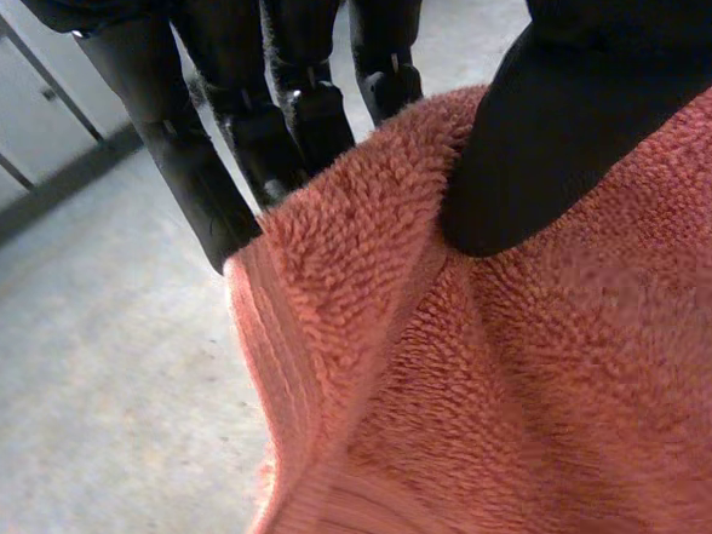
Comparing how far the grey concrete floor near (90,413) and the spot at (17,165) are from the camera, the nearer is the grey concrete floor near (90,413).
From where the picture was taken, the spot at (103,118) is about 1201 mm away.
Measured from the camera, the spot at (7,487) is 729 mm away.
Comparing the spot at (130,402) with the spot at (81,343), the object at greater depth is the spot at (81,343).
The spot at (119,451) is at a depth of 704 mm.
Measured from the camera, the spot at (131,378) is 789 mm away.
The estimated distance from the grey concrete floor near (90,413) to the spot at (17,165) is 707 mm.
